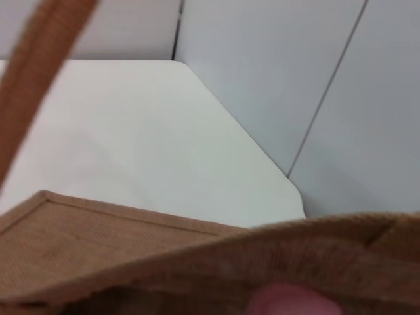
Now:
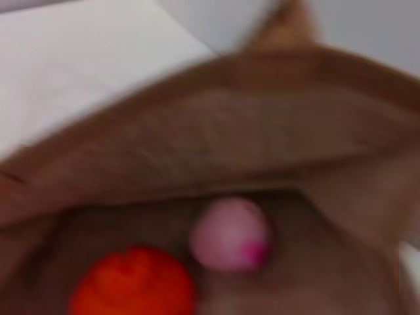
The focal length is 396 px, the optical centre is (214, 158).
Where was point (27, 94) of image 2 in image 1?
[59, 151]
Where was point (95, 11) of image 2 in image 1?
[139, 74]
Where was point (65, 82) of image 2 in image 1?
[100, 144]
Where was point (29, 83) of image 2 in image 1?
[62, 140]
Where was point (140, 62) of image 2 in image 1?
[179, 136]
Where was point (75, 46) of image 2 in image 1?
[115, 107]
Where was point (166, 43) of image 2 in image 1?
[206, 120]
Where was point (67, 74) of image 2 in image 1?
[103, 136]
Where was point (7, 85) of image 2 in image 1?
[39, 138]
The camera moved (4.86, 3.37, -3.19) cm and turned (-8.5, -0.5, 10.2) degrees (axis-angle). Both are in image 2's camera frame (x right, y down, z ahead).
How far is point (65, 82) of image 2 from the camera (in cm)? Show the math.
Same point in image 1: (100, 144)
Lens distortion: small
With the camera's turn undone = (100, 144) rotated by (8.5, 0.5, -10.2) degrees = (96, 105)
Parallax in x = 96 - 65 = 31 px
Pixels from centre = 96 - 214 = -118 px
Depth = (focal length * move right - pixels from centre * move ahead) / parallax = (396 * 4.86 - (-118) * (-3.19)) / 31 = (1924.56 - 376.42) / 31 = 1548.14 / 31 = 49.9 cm
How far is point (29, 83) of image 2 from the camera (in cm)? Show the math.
Same point in image 1: (62, 140)
Lens distortion: small
With the camera's turn undone = (62, 140) rotated by (8.5, 0.5, -10.2) degrees = (58, 108)
Parallax in x = 58 - 29 = 29 px
Pixels from centre = 58 - 214 = -156 px
Depth = (focal length * move right - pixels from centre * move ahead) / parallax = (396 * 4.86 - (-156) * (-3.19)) / 29 = (1924.56 - 497.64) / 29 = 1426.92 / 29 = 49.2 cm
